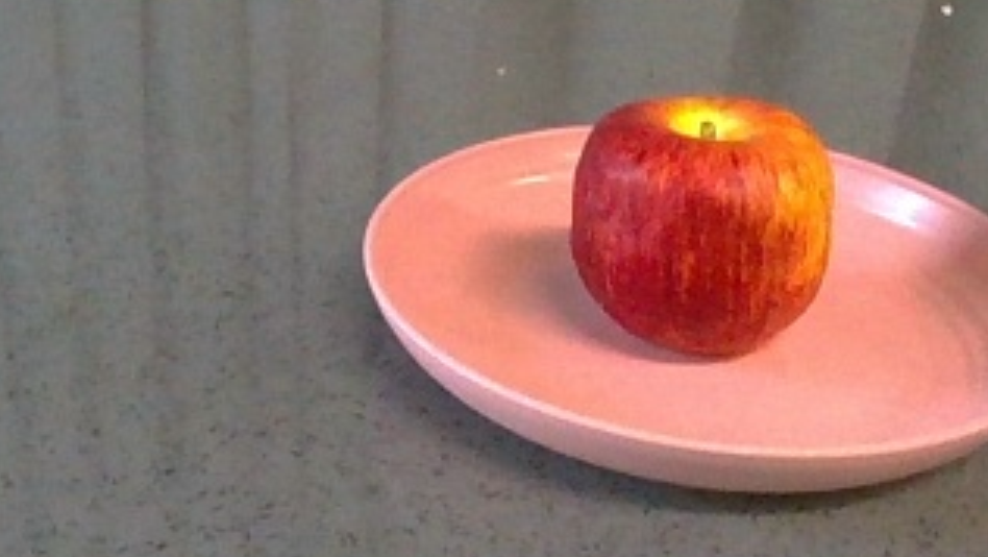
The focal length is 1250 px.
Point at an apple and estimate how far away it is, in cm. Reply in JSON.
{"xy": [701, 192], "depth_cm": 31.5}
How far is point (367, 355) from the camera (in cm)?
36.0
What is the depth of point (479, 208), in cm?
41.3
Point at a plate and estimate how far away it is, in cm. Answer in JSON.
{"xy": [933, 342], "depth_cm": 35.3}
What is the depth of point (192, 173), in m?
0.48
